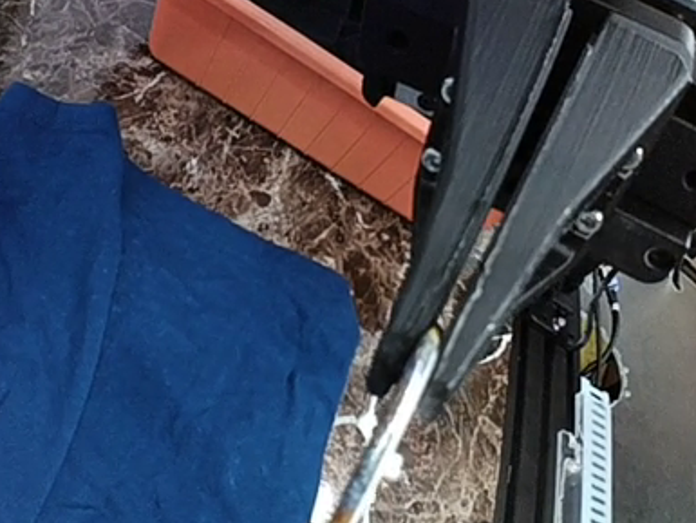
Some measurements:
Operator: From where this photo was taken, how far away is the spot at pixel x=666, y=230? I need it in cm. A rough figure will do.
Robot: 14 cm.
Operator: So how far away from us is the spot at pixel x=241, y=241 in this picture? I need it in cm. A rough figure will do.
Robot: 41 cm.
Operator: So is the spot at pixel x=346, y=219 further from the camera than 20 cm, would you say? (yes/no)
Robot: Yes.
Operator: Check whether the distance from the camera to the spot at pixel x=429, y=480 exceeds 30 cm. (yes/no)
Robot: Yes.
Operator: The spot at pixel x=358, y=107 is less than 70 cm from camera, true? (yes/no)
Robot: Yes.
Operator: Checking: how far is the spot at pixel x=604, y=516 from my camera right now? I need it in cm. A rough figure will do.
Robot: 45 cm.
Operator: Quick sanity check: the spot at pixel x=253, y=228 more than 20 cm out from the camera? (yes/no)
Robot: Yes.
